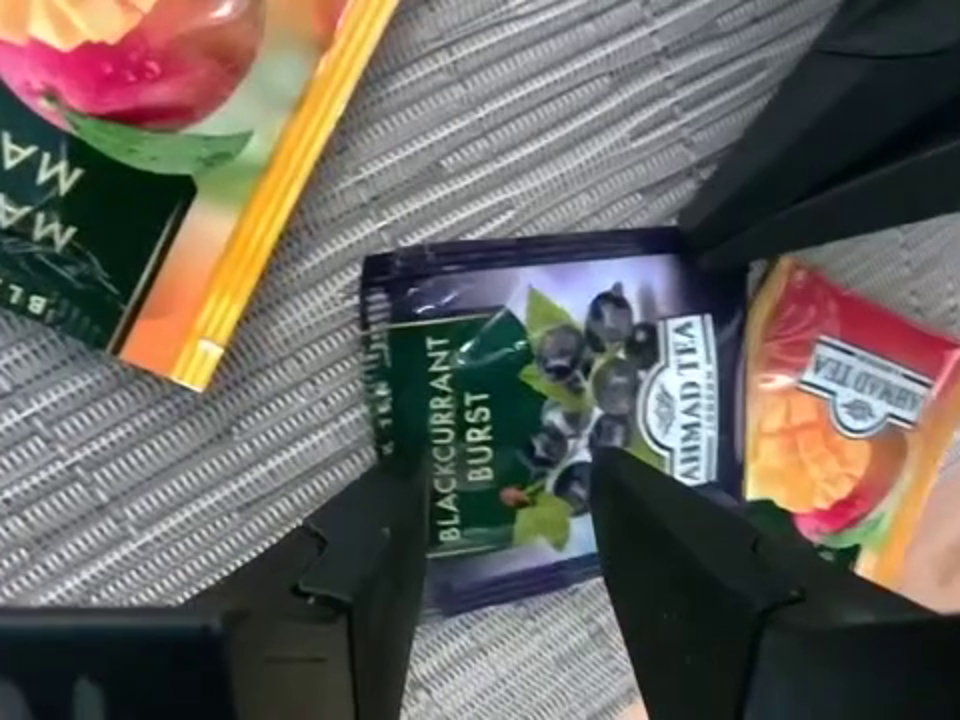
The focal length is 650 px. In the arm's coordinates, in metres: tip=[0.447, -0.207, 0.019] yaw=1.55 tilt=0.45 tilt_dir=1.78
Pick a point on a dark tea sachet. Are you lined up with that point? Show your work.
Dark tea sachet: at (551, 341)
Where the gripper would land: (508, 469)
Error right in the picture ≈ 0.008 m
Error up in the picture ≈ 0.022 m
Picture right, in the arm's axes = (cos(yaw), sin(yaw)) = (cos(1.55), sin(1.55)) = (0.021, 1.000)
Picture up, in the arm's axes = (-sin(yaw), cos(yaw)) = (-1.000, 0.021)
Move = error right × picture right + error up × picture up = 0.008 × (0.021, 1.000) + 0.022 × (-1.000, 0.021) = (-0.022, 0.008) m
New position = tip + move = (0.447, -0.207) + (-0.022, 0.008) = (0.425, -0.199) m
Length of the move = √((-0.022)² + 0.008²) = 0.023 m
Lined up (within 0.02 m)? 0.023 ≥ 0.02, so no
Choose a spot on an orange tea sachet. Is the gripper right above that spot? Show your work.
Orange tea sachet: at (863, 387)
Where the gripper would land: (508, 469)
Error right in the picture ≈ 0.084 m
Error up in the picture ≈ 0.006 m
Picture right, in the arm's axes = (cos(yaw), sin(yaw)) = (cos(1.55), sin(1.55)) = (0.021, 1.000)
Picture up, in the arm's axes = (-sin(yaw), cos(yaw)) = (-1.000, 0.021)
Move = error right × picture right + error up × picture up = 0.084 × (0.021, 1.000) + 0.006 × (-1.000, 0.021) = (-0.004, 0.084) m
New position = tip + move = (0.447, -0.207) + (-0.004, 0.084) = (0.443, -0.123) m
Length of the move = √((-0.004)² + 0.084²) = 0.084 m
Lined up (within 0.02 m)? 0.084 ≥ 0.02, so no
